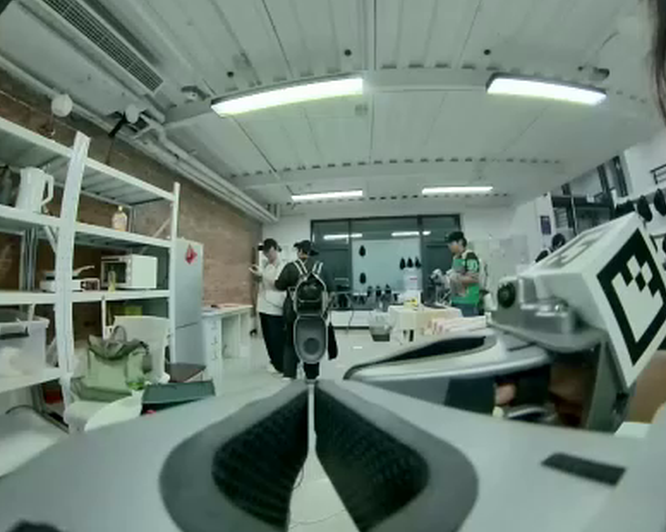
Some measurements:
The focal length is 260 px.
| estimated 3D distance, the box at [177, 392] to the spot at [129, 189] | 1.8 meters |
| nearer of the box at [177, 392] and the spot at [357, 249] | The box at [177, 392] |
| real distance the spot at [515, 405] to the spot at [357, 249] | 4.9 meters |
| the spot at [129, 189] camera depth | 1.6 meters |
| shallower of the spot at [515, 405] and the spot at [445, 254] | The spot at [515, 405] |
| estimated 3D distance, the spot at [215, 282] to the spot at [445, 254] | 4.1 meters |
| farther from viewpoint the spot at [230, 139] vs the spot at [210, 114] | The spot at [230, 139] |
